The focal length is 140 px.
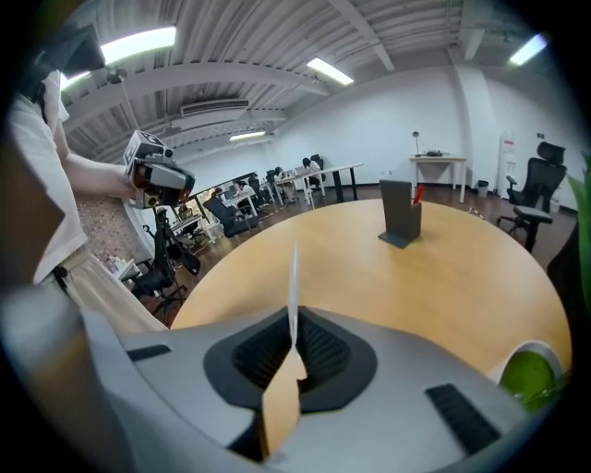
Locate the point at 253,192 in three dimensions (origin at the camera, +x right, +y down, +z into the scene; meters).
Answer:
(-1.107, -1.157, 3.627)

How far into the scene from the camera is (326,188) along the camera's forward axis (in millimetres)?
4588

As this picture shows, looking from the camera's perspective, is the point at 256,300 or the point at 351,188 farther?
the point at 351,188

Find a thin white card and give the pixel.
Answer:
[293,273]

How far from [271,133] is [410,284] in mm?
6279

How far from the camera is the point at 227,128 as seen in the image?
382.4cm

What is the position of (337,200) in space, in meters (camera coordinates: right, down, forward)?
(1.030, -0.808, 3.163)

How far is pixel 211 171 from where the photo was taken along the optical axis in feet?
14.872

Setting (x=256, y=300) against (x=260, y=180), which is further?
(x=260, y=180)

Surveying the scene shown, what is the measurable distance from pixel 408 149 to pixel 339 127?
1.858 m

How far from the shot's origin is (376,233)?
1.265 feet

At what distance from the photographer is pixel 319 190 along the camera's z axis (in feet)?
15.039

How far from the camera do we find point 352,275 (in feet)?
0.923

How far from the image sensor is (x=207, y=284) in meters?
0.414

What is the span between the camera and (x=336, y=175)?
8.909 ft

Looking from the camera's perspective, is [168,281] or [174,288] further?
[174,288]

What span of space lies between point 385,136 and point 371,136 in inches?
13.57

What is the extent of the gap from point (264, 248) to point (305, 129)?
4767mm
